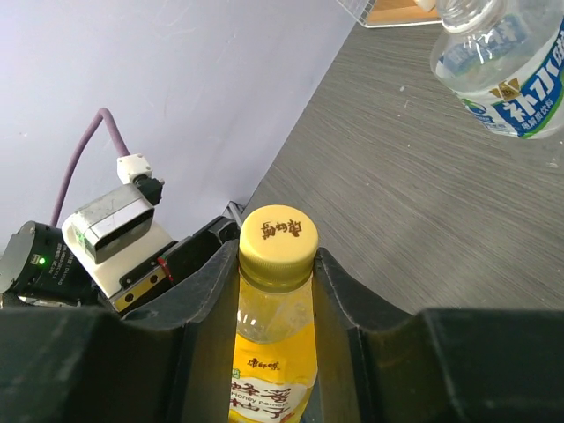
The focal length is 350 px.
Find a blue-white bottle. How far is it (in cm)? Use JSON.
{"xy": [498, 52], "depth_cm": 19.4}
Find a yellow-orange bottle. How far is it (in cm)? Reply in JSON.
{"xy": [275, 361], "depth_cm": 15.5}
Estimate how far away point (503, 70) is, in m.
0.197
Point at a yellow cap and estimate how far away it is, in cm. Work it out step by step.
Position in the image: (278, 240)
Opposite edges: (275, 292), (281, 205)
Apparent size = √((281 − 275)² + (292 − 205)²) = 87 px
True size ≈ 3.3 cm
Distance = focal length × true size ÷ apparent size = 350 × 3.3 ÷ 87 = 13.3 cm
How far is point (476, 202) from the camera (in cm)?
33.9
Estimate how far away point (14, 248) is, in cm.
25.9
